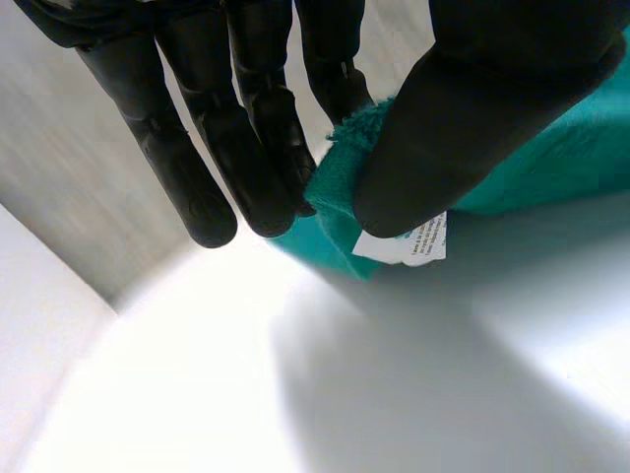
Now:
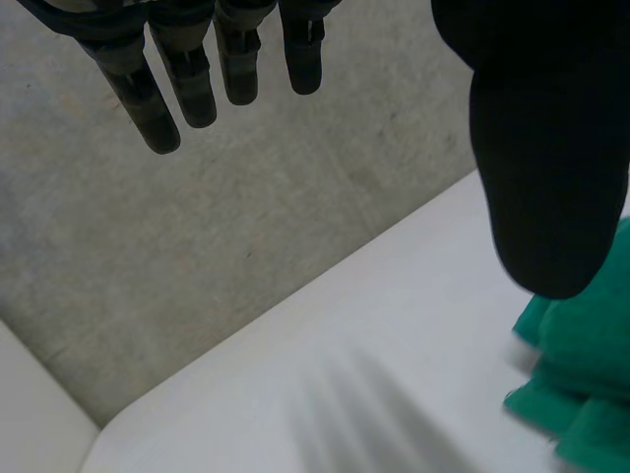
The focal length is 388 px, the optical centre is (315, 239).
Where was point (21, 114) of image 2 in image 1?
out of view
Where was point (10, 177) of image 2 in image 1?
out of view
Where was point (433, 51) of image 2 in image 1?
out of view
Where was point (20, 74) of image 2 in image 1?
out of view
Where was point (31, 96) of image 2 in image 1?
out of view
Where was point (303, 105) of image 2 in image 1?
out of view
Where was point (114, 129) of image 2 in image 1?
out of view
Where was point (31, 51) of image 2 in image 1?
out of view
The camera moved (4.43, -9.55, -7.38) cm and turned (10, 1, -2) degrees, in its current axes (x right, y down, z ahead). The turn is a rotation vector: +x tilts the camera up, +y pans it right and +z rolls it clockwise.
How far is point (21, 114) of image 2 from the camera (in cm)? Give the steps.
Match in image 1: out of view, so can't triangulate
Depth ~ 55.5 cm
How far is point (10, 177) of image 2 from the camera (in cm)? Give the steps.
Match in image 1: out of view, so can't triangulate
Depth ~ 56.2 cm
